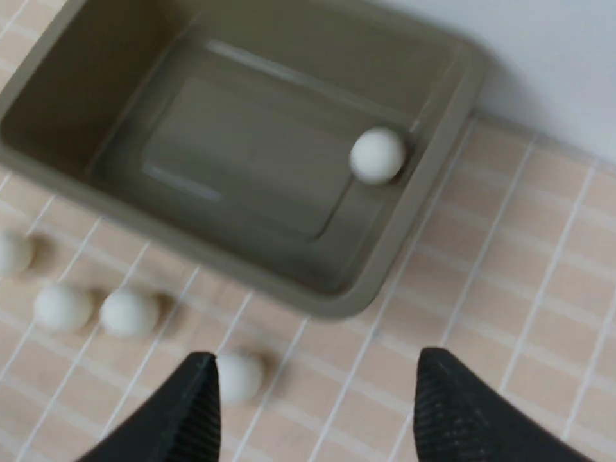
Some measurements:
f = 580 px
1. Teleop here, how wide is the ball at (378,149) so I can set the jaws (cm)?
4.6 centimetres
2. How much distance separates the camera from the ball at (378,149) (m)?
0.441 metres
